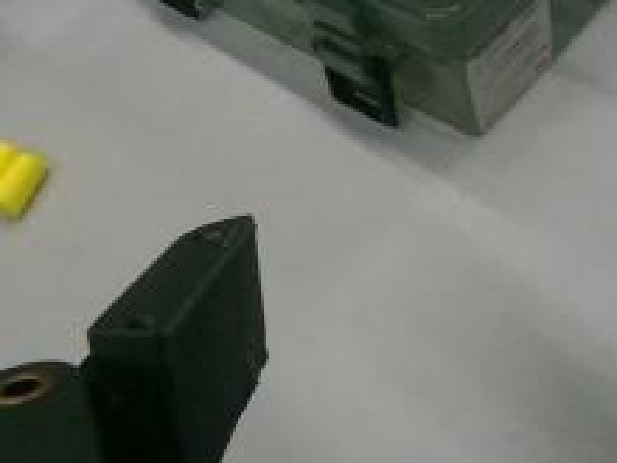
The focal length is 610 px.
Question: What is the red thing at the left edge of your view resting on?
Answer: The thing at the left edge is yellow, not red, and it's resting on a whitish surface.

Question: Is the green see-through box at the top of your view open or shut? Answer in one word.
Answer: Shut

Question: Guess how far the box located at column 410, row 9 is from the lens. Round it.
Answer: Roughly 0.15 meters.

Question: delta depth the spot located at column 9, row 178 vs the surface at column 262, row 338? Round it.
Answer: Something like 0.14 meters.

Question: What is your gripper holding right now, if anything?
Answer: Nothing

